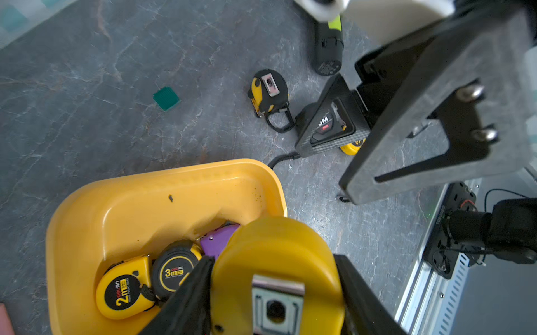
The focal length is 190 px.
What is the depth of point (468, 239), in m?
0.354
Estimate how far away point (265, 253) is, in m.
0.068
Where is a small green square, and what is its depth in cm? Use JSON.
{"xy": [165, 97], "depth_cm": 28.7}
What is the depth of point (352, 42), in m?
0.406
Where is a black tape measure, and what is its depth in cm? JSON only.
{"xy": [267, 92], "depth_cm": 30.0}
